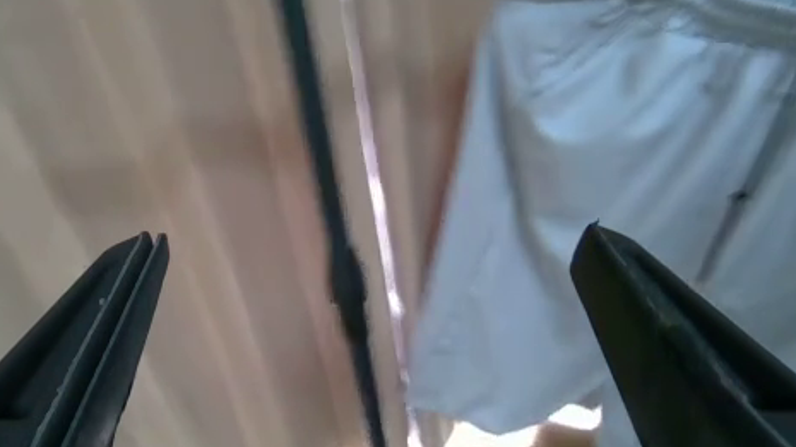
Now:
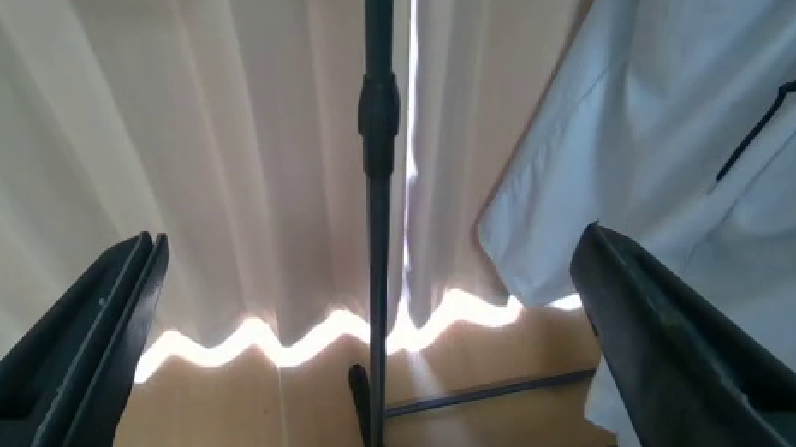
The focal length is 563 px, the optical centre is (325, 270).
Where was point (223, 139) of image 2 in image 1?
[212, 307]
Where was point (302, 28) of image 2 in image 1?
[273, 199]
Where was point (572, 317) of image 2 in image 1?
[590, 430]
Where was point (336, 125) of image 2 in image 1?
[318, 279]
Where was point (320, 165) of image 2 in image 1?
[309, 317]
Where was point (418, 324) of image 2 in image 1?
out of view
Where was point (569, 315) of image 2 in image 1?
[586, 429]
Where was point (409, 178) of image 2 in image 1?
[395, 316]
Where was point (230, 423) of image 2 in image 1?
out of view
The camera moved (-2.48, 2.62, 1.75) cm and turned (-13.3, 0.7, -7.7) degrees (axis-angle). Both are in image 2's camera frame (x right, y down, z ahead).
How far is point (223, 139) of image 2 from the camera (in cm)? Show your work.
Match in image 1: (212, 307)
Lens distortion: small
With the camera's turn undone = (212, 307) rotated by (13.3, -0.7, 7.7) degrees = (208, 159)
Shift in y = 159 - 139 = 20 px
Pixels from centre = 159 - 270 = -111 px
Depth = (focal length * move down - pixels from centre * move ahead) / shift = (563 * 2.62 - (-111) * 1.75) / 20 = (1475.06 - (-194.25)) / 20 = 1669.31 / 20 = 83.5 cm
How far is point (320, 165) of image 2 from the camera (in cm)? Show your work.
Match in image 1: (309, 317)
Lens distortion: small
With the camera's turn undone = (309, 317) rotated by (13.3, -0.7, 7.7) degrees = (305, 183)
Shift in y = 183 - 165 = 18 px
Pixels from centre = 183 - 270 = -87 px
Depth = (focal length * move down - pixels from centre * move ahead) / shift = (563 * 2.62 - (-87) * 1.75) / 18 = (1475.06 - (-152.25)) / 18 = 1627.31 / 18 = 90.4 cm
